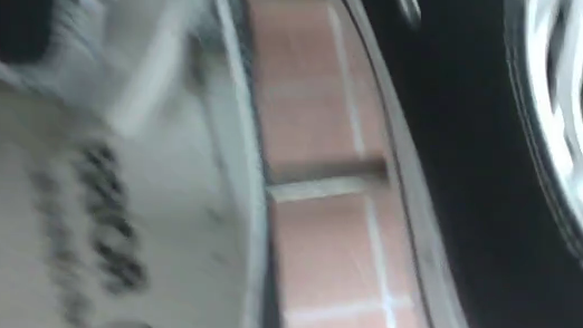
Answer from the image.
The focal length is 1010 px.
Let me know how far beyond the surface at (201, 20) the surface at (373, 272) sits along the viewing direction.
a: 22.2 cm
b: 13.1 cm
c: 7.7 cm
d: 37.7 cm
b
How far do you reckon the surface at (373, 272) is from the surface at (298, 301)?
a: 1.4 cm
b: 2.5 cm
b
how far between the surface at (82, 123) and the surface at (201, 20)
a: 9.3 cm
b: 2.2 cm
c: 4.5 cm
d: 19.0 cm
c
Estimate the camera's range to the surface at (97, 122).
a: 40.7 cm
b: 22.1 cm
b
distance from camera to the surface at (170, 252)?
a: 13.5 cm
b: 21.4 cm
b
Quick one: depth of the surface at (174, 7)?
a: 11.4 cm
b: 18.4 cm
b
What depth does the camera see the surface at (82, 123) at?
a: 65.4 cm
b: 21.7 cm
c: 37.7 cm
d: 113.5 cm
b
